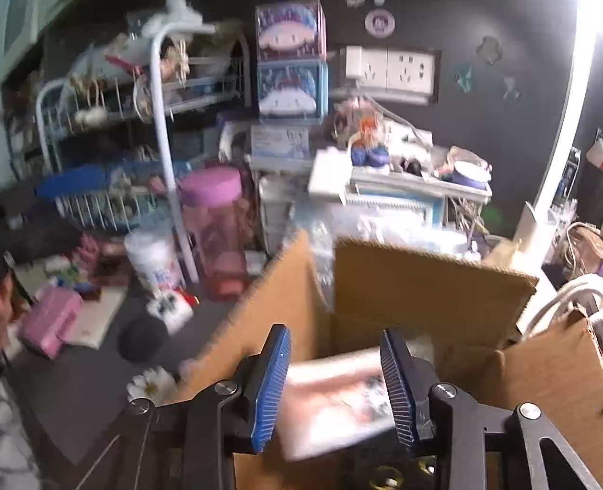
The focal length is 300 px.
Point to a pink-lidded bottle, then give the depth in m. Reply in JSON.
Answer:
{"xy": [214, 229], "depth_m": 0.331}

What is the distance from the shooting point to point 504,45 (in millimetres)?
320

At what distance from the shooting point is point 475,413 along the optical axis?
5.7cm

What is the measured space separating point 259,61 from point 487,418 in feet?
1.409

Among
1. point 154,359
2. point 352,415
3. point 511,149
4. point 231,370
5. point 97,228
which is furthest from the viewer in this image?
point 97,228

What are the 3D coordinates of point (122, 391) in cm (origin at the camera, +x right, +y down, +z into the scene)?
(-21.3, 16.4, 26.5)

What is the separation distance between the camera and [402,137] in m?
0.441

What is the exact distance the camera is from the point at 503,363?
15.7 centimetres

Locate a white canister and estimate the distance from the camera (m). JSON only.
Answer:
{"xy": [154, 258], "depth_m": 0.356}

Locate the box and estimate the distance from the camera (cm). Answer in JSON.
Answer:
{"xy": [432, 277], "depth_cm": 16.2}

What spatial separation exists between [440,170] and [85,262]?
615mm

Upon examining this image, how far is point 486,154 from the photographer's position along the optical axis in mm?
434

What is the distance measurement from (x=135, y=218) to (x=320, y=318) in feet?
1.220

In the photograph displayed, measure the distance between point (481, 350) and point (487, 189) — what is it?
224 mm

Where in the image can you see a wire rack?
[106,147]

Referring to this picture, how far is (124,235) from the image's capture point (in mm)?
467

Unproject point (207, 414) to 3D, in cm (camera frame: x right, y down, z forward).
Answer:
(-2.5, 4.3, 6.5)

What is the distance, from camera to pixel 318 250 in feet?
1.186

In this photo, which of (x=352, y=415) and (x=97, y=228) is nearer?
(x=352, y=415)

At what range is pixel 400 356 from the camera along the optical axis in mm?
90

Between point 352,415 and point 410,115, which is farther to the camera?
point 410,115
